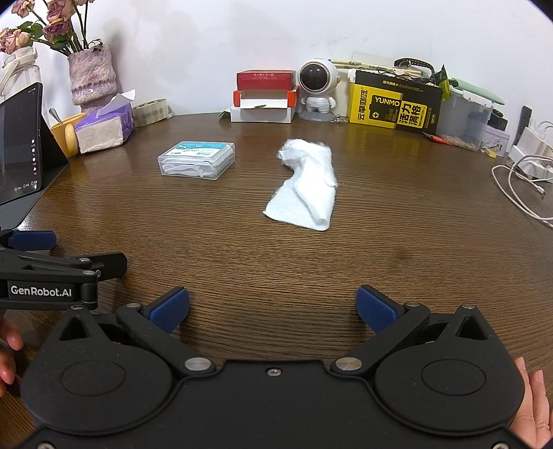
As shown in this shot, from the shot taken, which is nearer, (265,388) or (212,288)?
(265,388)

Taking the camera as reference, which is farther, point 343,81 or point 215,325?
point 343,81

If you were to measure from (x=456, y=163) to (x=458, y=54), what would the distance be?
313 millimetres

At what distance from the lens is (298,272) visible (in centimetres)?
17.5

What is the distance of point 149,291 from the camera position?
0.159m

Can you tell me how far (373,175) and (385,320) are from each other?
0.759ft

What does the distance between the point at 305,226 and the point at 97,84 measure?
2.094 ft

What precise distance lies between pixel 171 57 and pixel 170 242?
1.818 ft

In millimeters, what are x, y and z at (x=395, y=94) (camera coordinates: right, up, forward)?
(238, 263, 416)

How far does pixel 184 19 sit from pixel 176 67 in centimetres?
13.0

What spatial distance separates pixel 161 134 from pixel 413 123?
508 mm

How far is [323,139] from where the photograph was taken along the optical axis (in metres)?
0.389

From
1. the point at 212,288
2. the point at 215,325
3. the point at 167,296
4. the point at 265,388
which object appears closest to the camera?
the point at 265,388

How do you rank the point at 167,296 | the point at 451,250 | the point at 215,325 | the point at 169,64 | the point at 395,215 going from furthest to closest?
the point at 169,64 > the point at 395,215 > the point at 451,250 > the point at 215,325 > the point at 167,296

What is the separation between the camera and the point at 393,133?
44.4 cm

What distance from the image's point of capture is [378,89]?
1.375 ft

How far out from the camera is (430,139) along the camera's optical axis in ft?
1.429

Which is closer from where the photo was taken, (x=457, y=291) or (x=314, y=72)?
(x=457, y=291)

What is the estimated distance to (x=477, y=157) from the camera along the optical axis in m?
0.390

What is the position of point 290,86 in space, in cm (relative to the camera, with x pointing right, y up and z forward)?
(2.9, 26.5, 43.0)

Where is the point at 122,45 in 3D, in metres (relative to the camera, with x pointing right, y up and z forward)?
(-0.411, 0.495, 0.470)

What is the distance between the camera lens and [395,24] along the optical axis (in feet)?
1.233

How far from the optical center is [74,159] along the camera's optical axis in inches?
14.99
